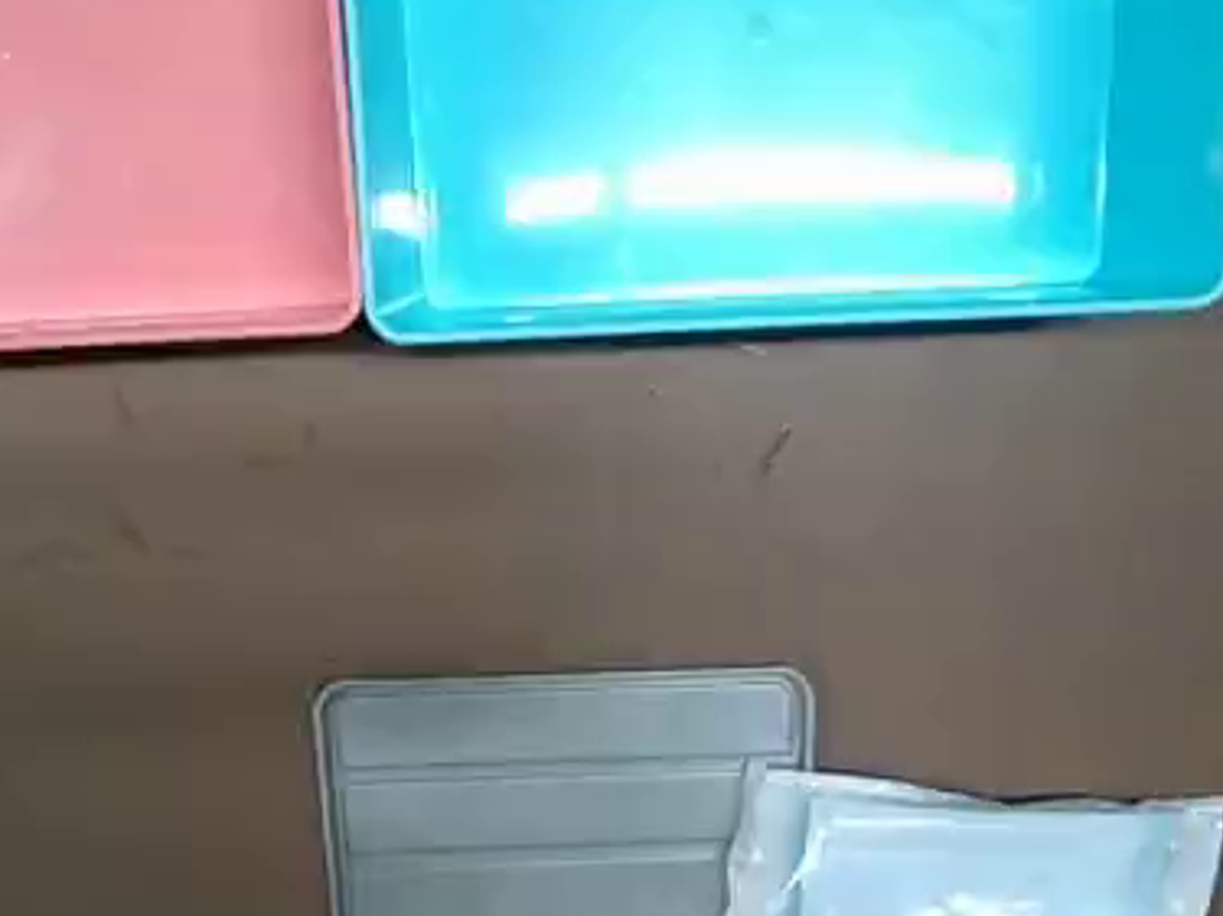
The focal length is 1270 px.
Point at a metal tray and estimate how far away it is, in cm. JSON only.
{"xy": [510, 813], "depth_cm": 62.0}
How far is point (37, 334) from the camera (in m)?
0.505
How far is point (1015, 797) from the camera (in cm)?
62.0
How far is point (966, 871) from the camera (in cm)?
59.9
